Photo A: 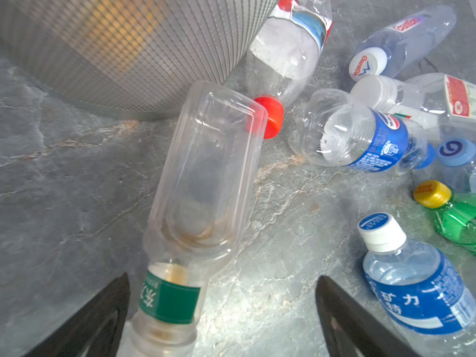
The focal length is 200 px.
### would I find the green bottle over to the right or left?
right

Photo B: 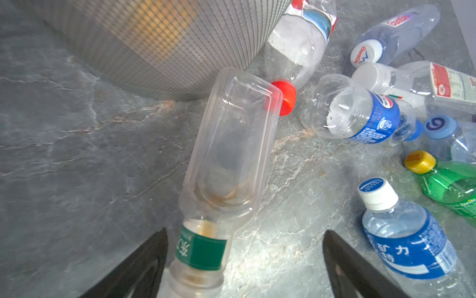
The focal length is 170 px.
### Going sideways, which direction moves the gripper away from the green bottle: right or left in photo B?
left

